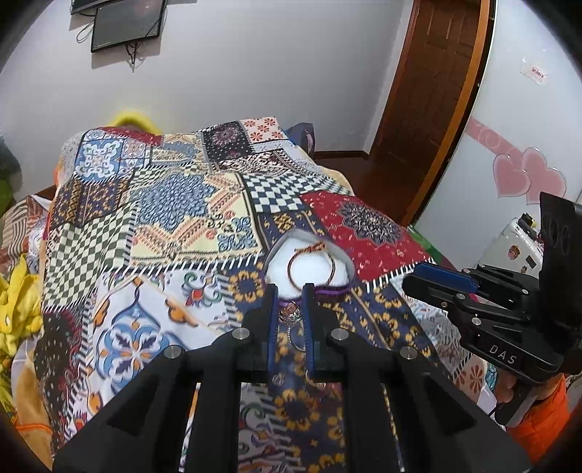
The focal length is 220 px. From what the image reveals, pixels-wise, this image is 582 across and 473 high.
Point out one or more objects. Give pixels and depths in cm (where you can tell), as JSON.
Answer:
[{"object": "bracelet", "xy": [311, 263]}, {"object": "small jewel", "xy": [290, 314], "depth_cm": 22.3}]

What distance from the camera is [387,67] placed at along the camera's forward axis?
1.472 m

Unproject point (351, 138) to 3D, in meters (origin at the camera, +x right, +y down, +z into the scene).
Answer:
(0.568, -0.910, 1.939)

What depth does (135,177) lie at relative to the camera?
406 mm

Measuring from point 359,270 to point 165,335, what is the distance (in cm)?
23.1

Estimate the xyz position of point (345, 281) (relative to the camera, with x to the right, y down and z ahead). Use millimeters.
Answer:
(54, 48, 221)

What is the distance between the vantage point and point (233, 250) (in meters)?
0.273

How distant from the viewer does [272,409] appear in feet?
0.454

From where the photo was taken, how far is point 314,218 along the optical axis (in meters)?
0.334

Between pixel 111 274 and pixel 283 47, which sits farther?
pixel 283 47

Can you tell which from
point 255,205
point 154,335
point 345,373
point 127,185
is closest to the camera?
point 345,373

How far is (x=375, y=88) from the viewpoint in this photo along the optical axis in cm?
160.9

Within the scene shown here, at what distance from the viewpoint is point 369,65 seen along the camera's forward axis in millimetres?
1402

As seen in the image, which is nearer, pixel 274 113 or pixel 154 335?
pixel 154 335

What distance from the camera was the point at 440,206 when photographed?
102.5 cm

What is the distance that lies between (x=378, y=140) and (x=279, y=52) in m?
1.276

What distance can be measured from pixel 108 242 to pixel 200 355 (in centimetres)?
26.4

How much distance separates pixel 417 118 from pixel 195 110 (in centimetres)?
168.2
